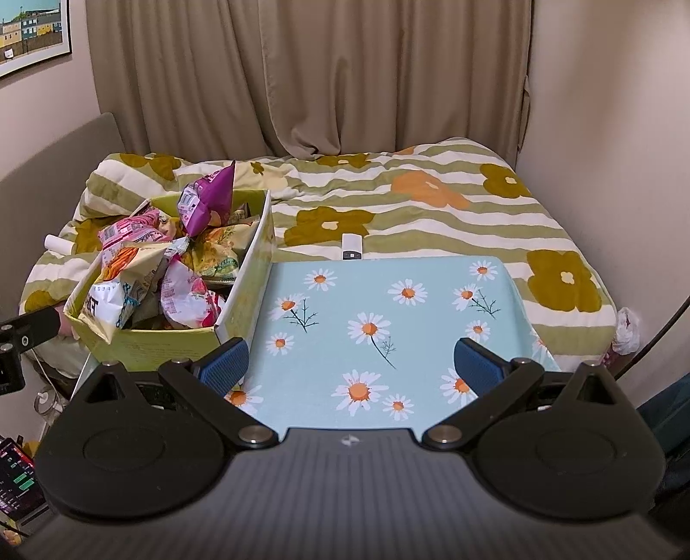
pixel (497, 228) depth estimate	94 cm
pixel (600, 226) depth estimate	88 cm
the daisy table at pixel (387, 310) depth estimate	48 cm
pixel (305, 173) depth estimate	122 cm
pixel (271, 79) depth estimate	114 cm
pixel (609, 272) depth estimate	85 cm
